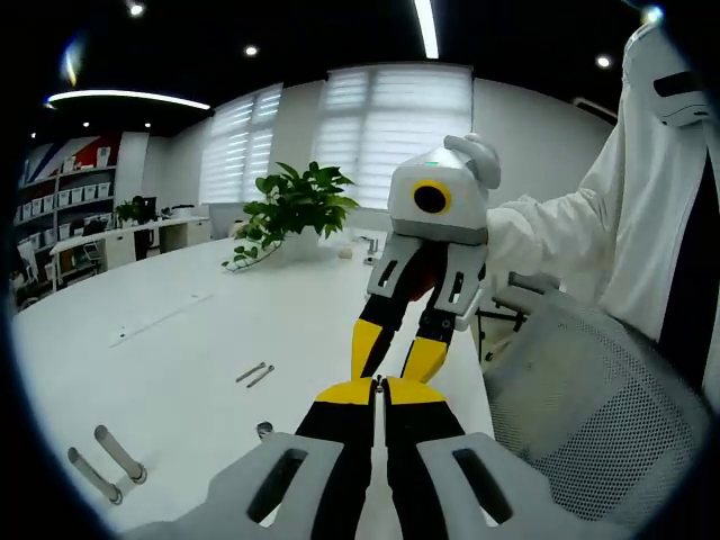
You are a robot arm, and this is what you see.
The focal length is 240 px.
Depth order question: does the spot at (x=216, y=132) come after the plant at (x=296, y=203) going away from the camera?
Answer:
Yes
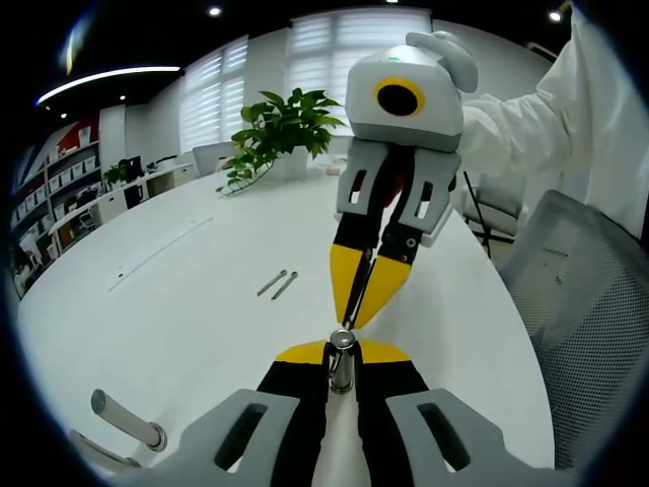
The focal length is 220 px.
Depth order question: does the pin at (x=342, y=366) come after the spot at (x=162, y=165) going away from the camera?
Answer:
No
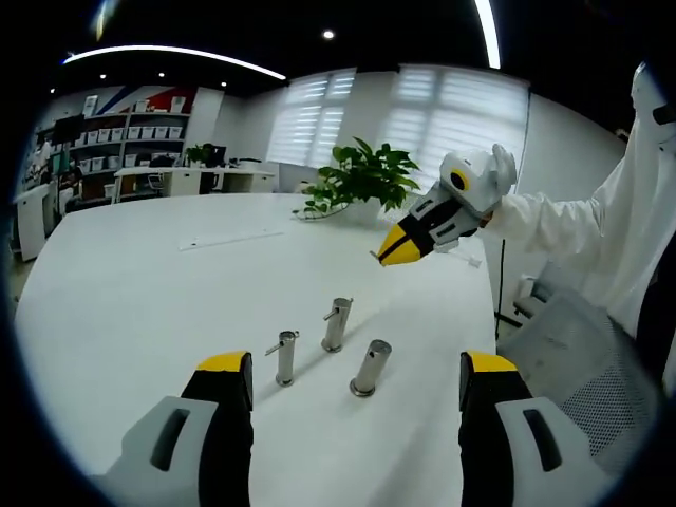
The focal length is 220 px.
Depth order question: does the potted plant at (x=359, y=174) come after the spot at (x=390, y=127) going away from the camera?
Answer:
No
